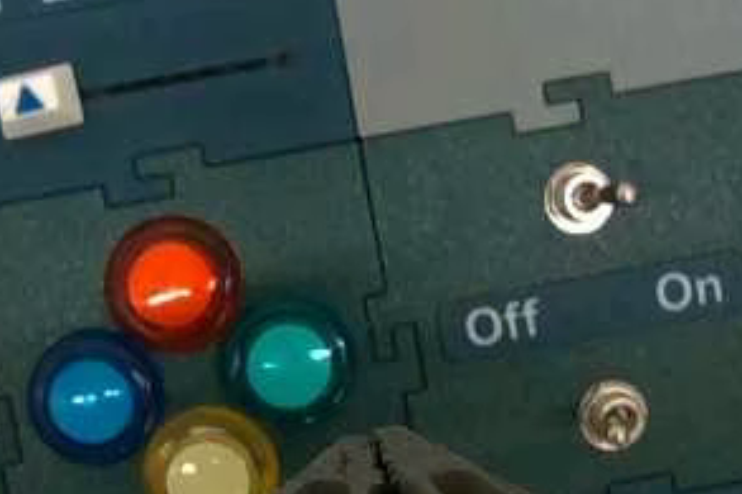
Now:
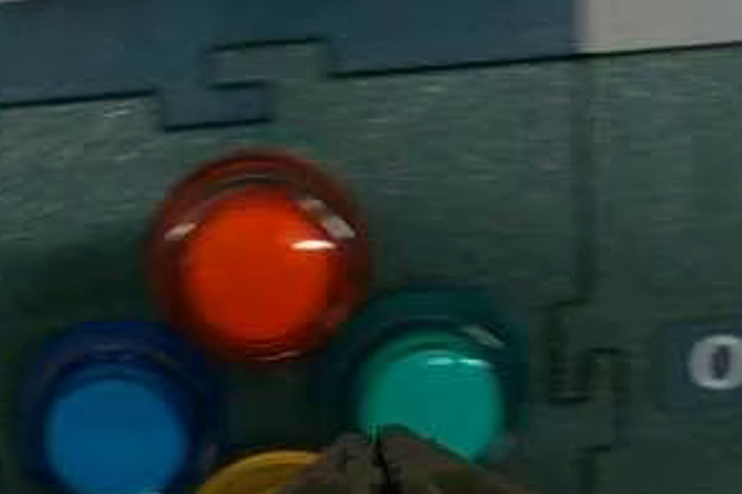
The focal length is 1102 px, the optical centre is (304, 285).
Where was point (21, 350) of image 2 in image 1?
[32, 355]
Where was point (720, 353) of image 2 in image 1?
[482, 320]
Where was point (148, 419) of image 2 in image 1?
[114, 392]
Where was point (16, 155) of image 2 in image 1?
[22, 231]
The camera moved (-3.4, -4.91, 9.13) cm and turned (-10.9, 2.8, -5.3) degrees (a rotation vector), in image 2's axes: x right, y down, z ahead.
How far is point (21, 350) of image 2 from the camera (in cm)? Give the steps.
In image 1: (32, 355)
Lens distortion: small
Corrected for the turn = (32, 355) rotated by (10.9, -2.8, 5.3) degrees = (-24, 116)
Shift in y = 116 - 350 = -234 px
Pixels from centre = 116 - 285 = -169 px
Depth = (focal length * move down - pixels from centre * move ahead) / shift = (1102 * (-4.91) - (-169) * 9.13) / (-234) = (-5410.82 - (-1542.97)) / (-234) = -3867.85 / (-234) = 16.5 cm
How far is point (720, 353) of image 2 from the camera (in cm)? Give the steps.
In image 1: (482, 320)
Lens distortion: small
Corrected for the turn = (482, 320) rotated by (10.9, -2.8, 5.3) degrees = (434, 124)
Shift in x = 434 - 720 = -286 px
Pixels from centre = 434 - 304 = 130 px
Depth = (focal length * move right - pixels from centre * move ahead) / shift = (1102 * (-3.4) - 130 * 9.13) / (-286) = (-3746.8 - 1186.9) / (-286) = -4933.7 / (-286) = 17.3 cm
